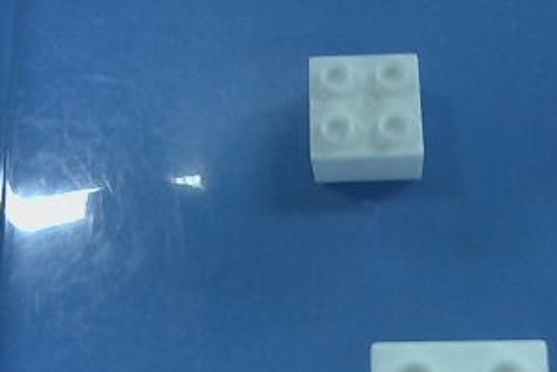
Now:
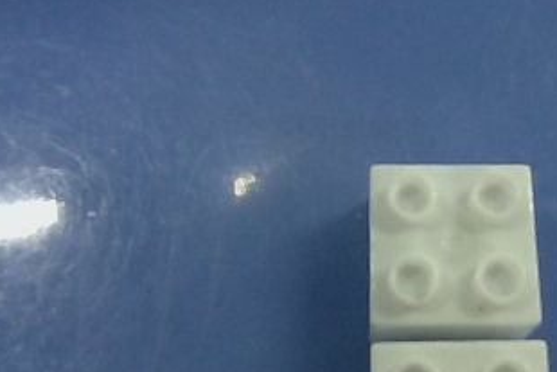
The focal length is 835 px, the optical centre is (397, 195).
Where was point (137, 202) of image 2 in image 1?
[152, 96]
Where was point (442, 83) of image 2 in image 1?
[364, 8]
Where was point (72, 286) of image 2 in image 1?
[110, 152]
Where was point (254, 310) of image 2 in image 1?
[234, 164]
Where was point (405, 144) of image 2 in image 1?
[337, 51]
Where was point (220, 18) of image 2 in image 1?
out of view
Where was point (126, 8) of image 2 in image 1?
out of view
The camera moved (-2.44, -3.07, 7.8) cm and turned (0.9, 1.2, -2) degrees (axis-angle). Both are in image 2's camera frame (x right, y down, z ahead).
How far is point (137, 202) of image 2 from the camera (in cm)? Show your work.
Match in image 1: (152, 96)
Lens distortion: small
With the camera's turn undone = (152, 96) rotated by (-0.9, -1.2, 2) degrees = (137, 100)
Parallax in y = 100 - 202 = -102 px
Pixels from centre = 100 - 195 = -95 px
Depth = (focal length * move down - pixels from centre * move ahead) / parallax = (835 * (-3.07) - (-95) * 7.8) / (-102) = (-2563.45 - (-741)) / (-102) = -1822.45 / (-102) = 17.9 cm
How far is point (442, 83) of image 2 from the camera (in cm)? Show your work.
Match in image 1: (364, 8)
Lens distortion: small
With the camera's turn undone = (364, 8) rotated by (-0.9, -1.2, 2) degrees = (353, 20)
Parallax in x = 353 - 442 = -89 px
Pixels from centre = 353 - 397 = -44 px
Depth = (focal length * move right - pixels from centre * move ahead) / parallax = (835 * (-2.44) - (-44) * 7.8) / (-89) = (-2037.4 - (-343.2)) / (-89) = -1694.2 / (-89) = 19.0 cm
